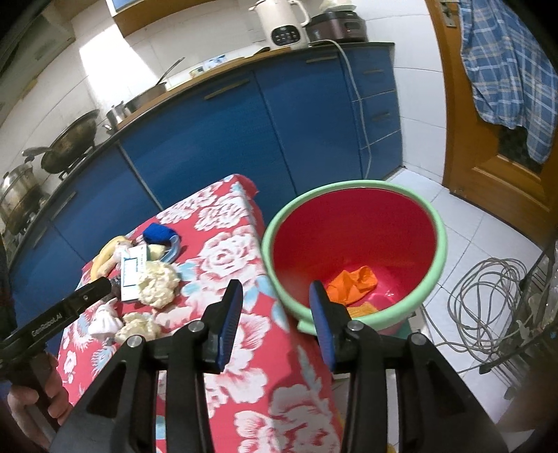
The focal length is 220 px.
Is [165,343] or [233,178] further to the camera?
[233,178]

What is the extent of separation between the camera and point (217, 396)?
0.493 ft

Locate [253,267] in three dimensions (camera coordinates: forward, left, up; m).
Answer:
(0.254, 0.029, -0.044)

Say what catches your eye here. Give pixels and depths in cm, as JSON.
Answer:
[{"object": "bucket", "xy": [432, 279], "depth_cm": 17.4}]

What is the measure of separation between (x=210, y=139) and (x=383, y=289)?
635 mm

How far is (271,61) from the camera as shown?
54.2 centimetres

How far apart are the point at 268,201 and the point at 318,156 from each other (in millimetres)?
276

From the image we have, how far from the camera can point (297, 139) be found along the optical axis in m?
0.74

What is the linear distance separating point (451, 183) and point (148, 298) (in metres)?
1.27

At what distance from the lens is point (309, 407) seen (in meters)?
0.13

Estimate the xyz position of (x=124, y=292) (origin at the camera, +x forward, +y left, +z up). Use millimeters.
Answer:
(251, 228, -91)

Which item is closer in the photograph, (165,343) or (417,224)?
(165,343)

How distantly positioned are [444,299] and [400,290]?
40.5 cm

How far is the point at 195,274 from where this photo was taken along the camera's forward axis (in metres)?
0.28

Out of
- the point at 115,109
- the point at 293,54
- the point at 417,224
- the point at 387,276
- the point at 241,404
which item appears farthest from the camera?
the point at 115,109

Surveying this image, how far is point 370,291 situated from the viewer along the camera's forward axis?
1.442 feet

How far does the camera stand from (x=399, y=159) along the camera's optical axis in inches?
42.85

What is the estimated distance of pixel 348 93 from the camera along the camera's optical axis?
725 millimetres
